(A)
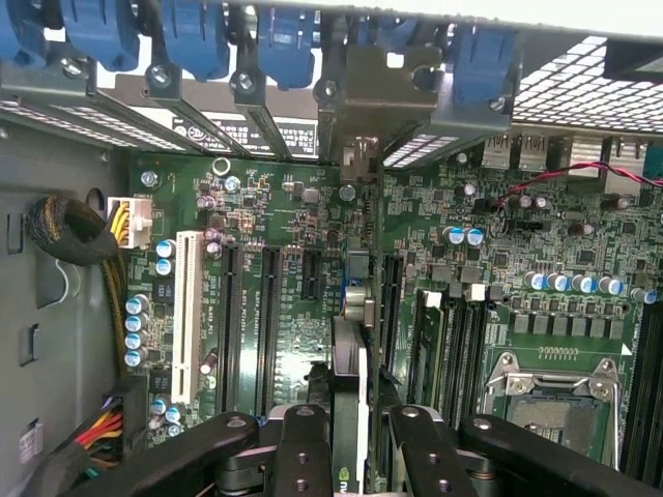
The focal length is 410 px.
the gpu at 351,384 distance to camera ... 0.133 m
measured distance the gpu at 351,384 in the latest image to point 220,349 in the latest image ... 0.102 m
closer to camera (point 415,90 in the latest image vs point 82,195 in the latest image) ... point 415,90 in the latest image
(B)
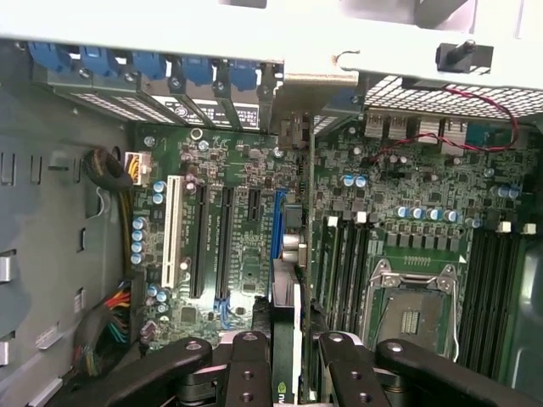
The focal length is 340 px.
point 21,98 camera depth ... 0.143 m
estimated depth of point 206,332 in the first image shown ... 0.211 m
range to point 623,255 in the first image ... 0.215 m
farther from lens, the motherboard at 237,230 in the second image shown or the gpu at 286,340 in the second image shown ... the motherboard
